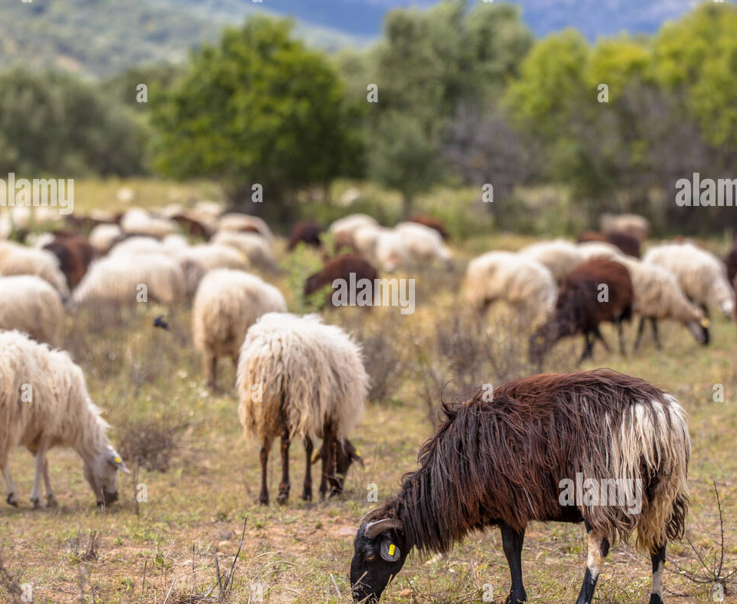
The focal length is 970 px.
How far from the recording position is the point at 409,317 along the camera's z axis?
16.0 metres

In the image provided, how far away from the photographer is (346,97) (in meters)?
35.4

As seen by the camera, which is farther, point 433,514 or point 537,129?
point 537,129

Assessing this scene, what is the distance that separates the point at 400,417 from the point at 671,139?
23783 mm

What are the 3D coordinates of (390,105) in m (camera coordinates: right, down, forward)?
(0.84, -7.36, 36.79)

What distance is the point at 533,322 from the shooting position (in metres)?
15.2

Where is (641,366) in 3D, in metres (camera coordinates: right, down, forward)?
(3.86, 0.91, 13.76)

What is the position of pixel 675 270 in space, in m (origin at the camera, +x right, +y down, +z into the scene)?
(5.24, -0.54, 16.64)

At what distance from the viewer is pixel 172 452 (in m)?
9.25

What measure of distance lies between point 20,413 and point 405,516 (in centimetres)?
359

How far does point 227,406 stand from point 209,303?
126 cm

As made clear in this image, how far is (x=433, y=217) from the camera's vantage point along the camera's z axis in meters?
30.4

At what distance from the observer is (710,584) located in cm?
589

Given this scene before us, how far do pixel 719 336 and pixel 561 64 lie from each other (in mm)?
21489

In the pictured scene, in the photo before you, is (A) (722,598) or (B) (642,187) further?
(B) (642,187)

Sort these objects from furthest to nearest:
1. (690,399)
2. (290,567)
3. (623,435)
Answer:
1. (690,399)
2. (290,567)
3. (623,435)

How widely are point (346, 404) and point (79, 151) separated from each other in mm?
40644

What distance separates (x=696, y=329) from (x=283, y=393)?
30.7 ft

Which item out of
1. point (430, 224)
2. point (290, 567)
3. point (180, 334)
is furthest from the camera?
point (430, 224)

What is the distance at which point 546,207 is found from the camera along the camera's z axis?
34829mm

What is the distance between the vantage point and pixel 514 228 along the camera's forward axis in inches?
1323

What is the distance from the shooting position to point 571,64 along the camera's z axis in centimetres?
3510

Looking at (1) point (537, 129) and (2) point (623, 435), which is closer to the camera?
(2) point (623, 435)
